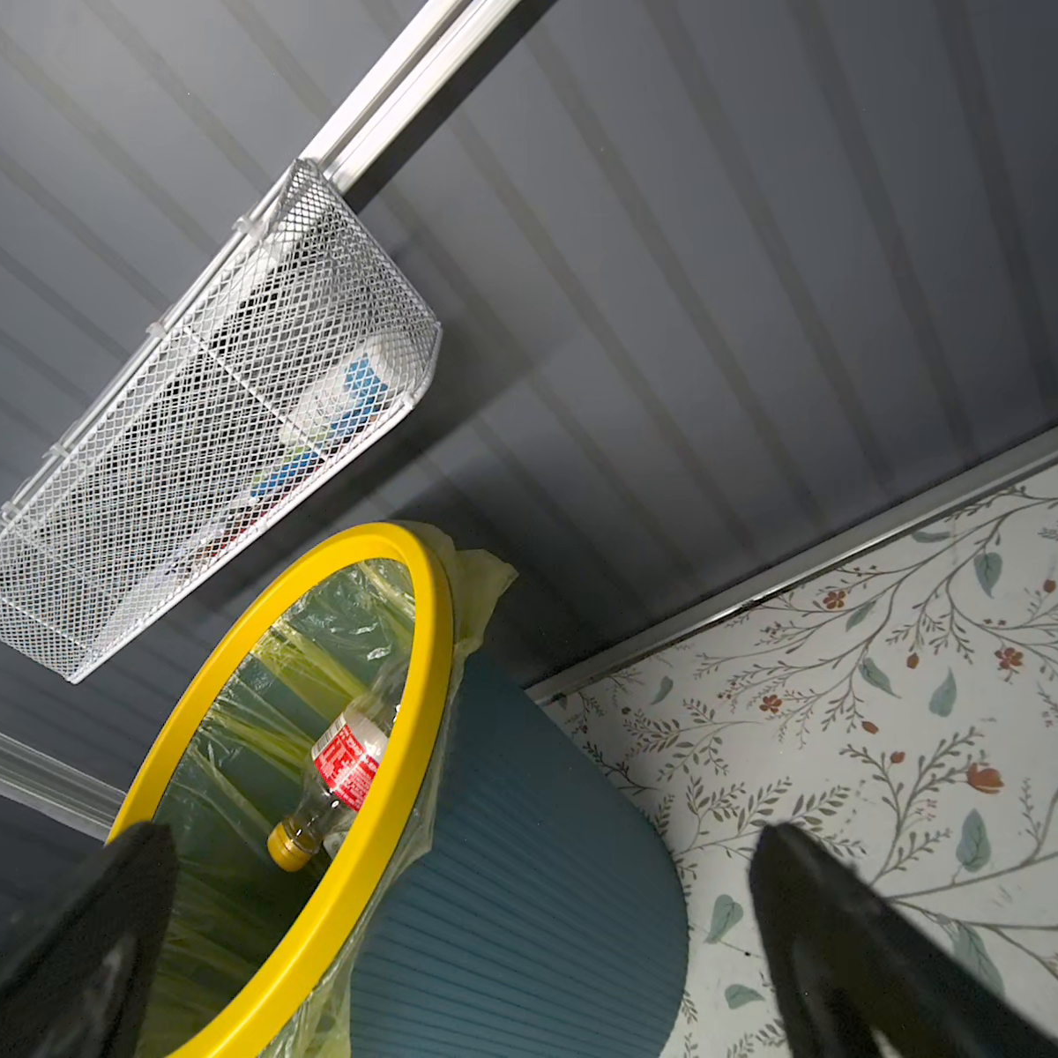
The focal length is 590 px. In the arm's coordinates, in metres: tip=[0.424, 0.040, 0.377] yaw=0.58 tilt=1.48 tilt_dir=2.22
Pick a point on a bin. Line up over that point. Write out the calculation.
Bin: at (498, 945)
Going straight down, the gripper lands: below the image
Offset right in the image ≈ -0.120 m
Offset up in the image ≈ 0.075 m
Image right, in the arm's axes = (cos(yaw), sin(yaw)) = (cos(0.58), sin(0.58)) = (0.836, 0.548)
Image up, in the arm's axes = (-sin(yaw), cos(yaw)) = (-0.548, 0.836)
Move = offset right × image right + offset up × image up = -0.120 × (0.836, 0.548) + 0.075 × (-0.548, 0.836) = (-0.141, -0.003) m
Target = tip + move = (0.424, 0.040) + (-0.141, -0.003) = (0.283, 0.037) m
Distance to move = √((-0.141)² + (-0.003)²) = 0.141 m
Lined up before the move (within 0.02 m)? 0.141 ≥ 0.02, so no
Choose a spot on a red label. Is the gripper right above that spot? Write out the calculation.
Red label: at (346, 765)
Going straight down, the gripper lands: below the image
Offset right in the image ≈ -0.206 m
Offset up in the image ≈ 0.184 m
Image right, in the arm's axes = (cos(yaw), sin(yaw)) = (cos(0.58), sin(0.58)) = (0.836, 0.548)
Image up, in the arm's axes = (-sin(yaw), cos(yaw)) = (-0.548, 0.836)
Move = offset right × image right + offset up × image up = -0.206 × (0.836, 0.548) + 0.184 × (-0.548, 0.836) = (-0.273, 0.041) m
Target = tip + move = (0.424, 0.040) + (-0.273, 0.041) = (0.151, 0.081) m
Distance to move = √((-0.273)² + 0.041²) = 0.276 m
Lined up (within 0.02 m)? 0.276 ≥ 0.02, so no
